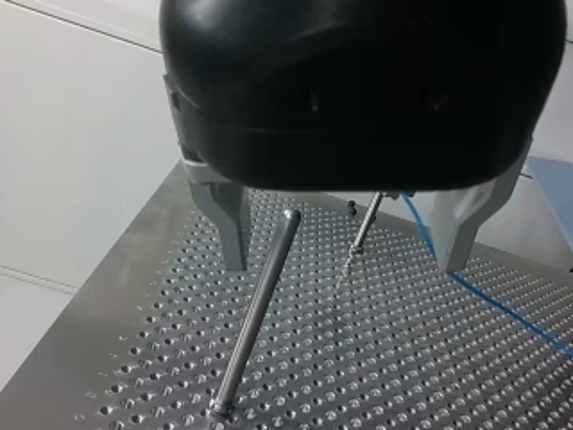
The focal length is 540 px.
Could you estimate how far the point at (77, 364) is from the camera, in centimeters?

Roughly 37.0 cm from the viewpoint.

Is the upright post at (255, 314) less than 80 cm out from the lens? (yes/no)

Yes.

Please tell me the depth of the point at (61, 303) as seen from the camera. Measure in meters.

Maybe 1.428 m.

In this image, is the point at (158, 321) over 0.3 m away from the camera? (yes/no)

Yes.

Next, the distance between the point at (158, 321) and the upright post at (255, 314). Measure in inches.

The distance is about 5.1 in.

